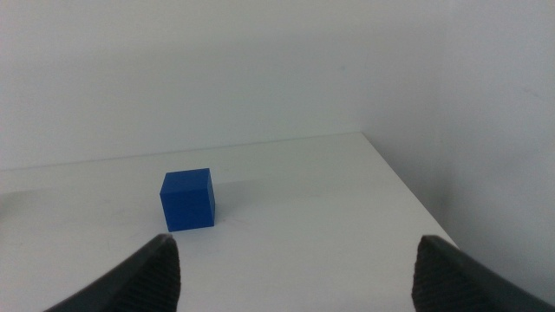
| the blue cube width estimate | 2.2 in |
